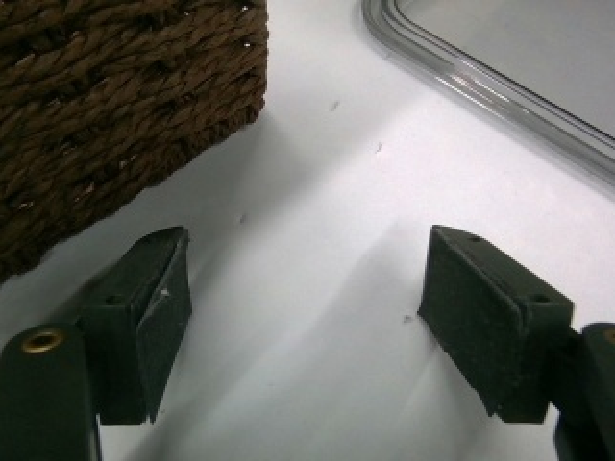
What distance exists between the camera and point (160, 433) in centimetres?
8.8

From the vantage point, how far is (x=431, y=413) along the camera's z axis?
0.316ft

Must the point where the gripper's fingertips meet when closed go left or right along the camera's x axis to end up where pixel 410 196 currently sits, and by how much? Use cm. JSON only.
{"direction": "right", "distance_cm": 3.1}

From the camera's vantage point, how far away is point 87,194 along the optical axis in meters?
0.10

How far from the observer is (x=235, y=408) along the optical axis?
0.09 m

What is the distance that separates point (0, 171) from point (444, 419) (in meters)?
0.11

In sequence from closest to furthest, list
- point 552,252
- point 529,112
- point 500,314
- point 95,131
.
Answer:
point 500,314 < point 95,131 < point 552,252 < point 529,112

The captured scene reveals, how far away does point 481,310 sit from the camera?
75 millimetres

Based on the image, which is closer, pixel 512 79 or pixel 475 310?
pixel 475 310

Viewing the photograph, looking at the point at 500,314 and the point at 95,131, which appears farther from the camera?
the point at 95,131

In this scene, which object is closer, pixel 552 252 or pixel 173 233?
pixel 173 233

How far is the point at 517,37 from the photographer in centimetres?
16.6

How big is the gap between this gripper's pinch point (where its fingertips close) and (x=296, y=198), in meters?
0.02

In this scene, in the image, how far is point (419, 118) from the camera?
14.2cm

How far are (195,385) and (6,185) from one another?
6.0cm

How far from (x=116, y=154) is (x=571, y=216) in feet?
0.41

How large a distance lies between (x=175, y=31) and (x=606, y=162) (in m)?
0.13

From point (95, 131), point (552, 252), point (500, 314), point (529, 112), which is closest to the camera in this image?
point (500, 314)

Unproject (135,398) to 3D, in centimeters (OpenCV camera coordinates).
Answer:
(-2.7, 2.7, 6.4)

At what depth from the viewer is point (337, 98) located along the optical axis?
5.67 inches

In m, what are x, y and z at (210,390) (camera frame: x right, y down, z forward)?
(-0.022, 0.037, 0.094)

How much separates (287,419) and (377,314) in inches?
1.33

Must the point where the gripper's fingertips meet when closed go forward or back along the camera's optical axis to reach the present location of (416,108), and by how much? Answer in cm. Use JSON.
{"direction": "forward", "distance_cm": 3.0}

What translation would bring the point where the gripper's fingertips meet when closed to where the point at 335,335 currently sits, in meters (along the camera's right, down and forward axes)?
(0.008, 0.018, -0.011)

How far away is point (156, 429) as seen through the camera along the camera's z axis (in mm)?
89

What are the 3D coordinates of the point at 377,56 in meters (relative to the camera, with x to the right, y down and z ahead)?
(0.025, -0.064, 0.156)
